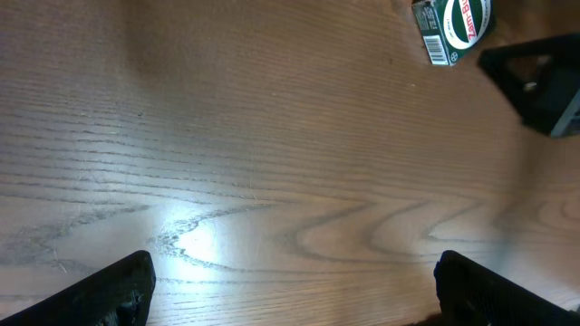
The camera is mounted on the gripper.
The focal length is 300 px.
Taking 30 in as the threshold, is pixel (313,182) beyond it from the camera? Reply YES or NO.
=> NO.
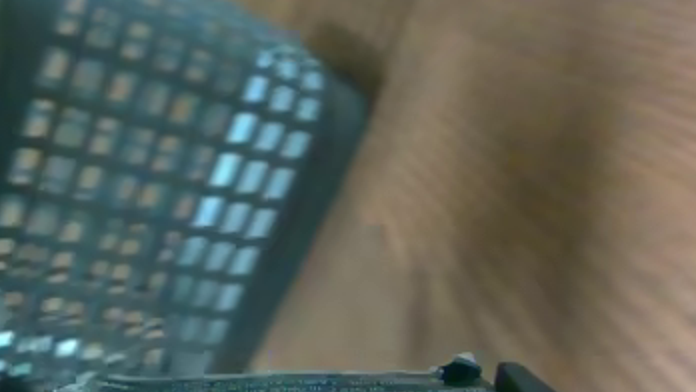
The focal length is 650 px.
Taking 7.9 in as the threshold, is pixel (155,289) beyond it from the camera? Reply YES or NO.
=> YES.
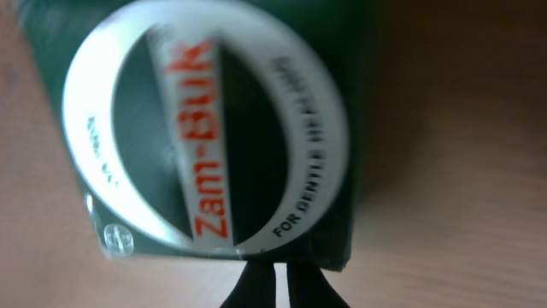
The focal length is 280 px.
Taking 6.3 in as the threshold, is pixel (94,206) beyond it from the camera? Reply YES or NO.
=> NO.
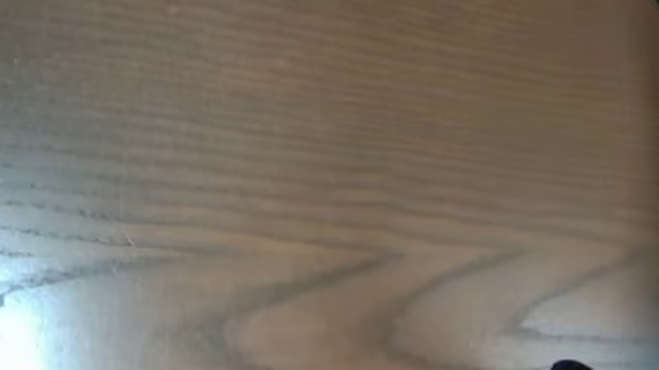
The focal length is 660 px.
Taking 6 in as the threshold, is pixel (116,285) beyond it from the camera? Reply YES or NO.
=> YES.
